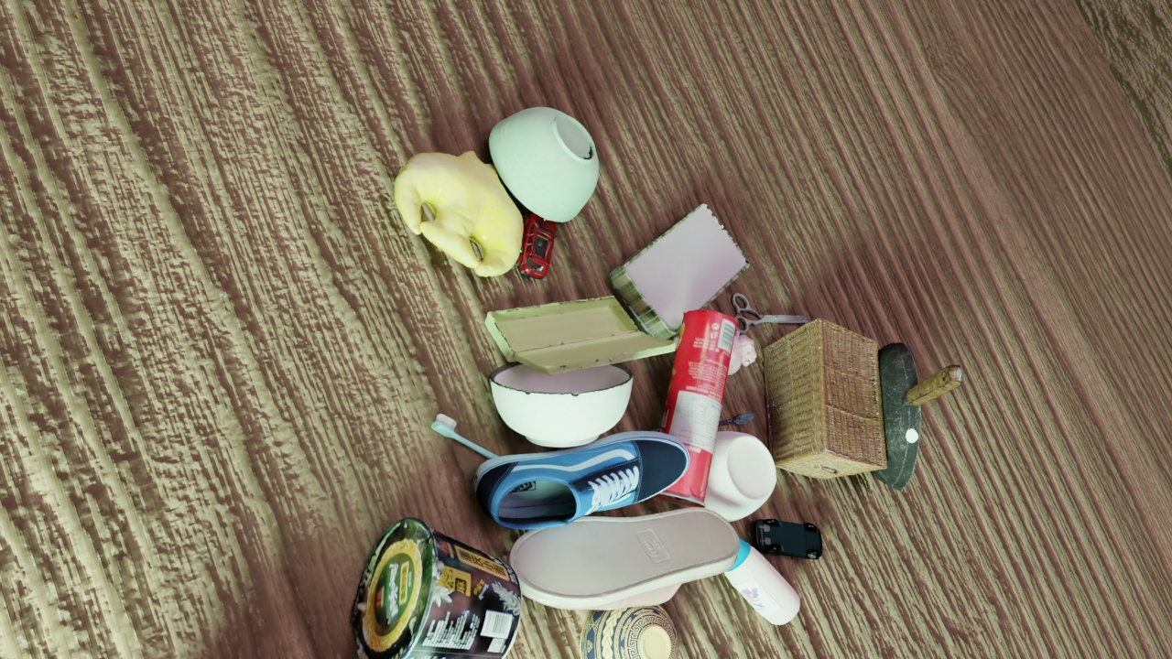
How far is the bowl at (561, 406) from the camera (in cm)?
90.6
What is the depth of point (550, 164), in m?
0.990
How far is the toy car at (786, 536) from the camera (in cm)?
107.6
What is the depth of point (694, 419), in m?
0.974
